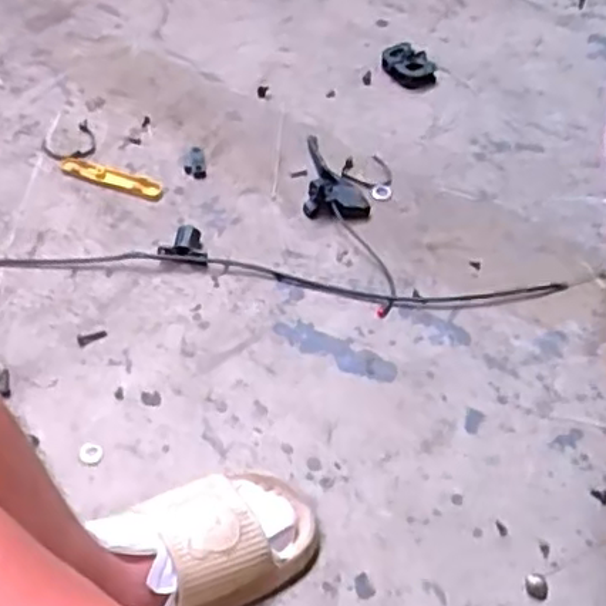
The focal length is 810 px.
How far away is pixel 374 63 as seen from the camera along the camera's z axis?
4.019 feet

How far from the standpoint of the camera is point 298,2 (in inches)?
52.21

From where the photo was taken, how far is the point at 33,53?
4.081 feet

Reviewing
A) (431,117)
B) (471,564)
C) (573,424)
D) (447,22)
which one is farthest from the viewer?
(447,22)

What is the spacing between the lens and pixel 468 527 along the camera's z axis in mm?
810

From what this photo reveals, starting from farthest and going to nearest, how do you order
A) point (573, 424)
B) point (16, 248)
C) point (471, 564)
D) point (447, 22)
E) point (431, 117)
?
point (447, 22) → point (431, 117) → point (16, 248) → point (573, 424) → point (471, 564)

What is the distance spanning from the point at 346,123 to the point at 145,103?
1.007 feet

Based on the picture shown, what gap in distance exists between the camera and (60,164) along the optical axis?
1.101m

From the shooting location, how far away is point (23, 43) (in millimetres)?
1264

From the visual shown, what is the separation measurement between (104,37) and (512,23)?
2.174 feet

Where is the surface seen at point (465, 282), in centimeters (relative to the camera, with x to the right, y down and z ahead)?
(19.4, -2.5, 97.8)

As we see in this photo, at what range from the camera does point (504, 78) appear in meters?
1.249

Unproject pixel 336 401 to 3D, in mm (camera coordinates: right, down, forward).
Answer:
(36, 107, 889)

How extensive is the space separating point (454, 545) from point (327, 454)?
0.152 metres

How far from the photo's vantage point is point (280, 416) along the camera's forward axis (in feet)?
2.883

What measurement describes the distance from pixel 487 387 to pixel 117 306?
43.5cm

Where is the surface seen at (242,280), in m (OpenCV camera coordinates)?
(-0.074, -0.027, 0.987)

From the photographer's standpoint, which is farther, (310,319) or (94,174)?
(94,174)

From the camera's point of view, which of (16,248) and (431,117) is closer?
(16,248)

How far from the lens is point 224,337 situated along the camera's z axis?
3.085 ft

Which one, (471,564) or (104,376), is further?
(104,376)

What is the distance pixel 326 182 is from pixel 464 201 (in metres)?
0.186

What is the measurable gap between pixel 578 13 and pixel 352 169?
571 mm
